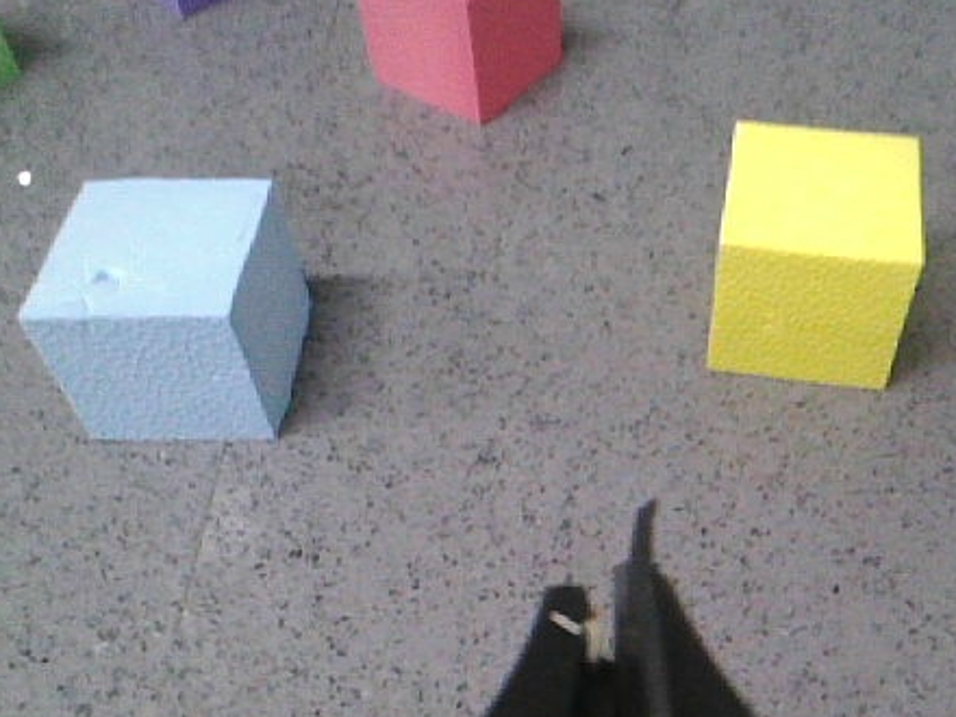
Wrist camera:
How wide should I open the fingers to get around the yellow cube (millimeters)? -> ~58 mm
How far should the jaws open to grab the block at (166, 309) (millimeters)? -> ~90 mm
